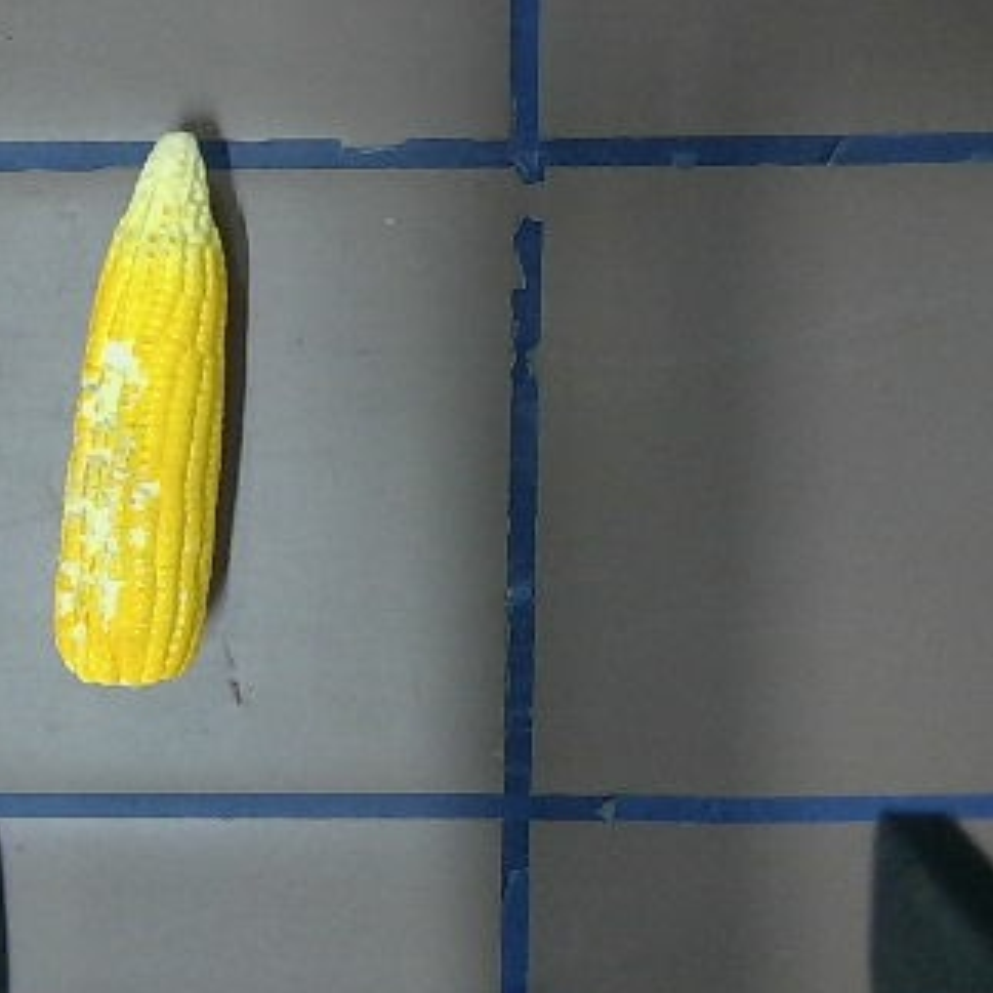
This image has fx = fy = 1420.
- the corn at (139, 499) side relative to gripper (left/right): Left
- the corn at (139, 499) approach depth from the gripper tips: 30.6 cm
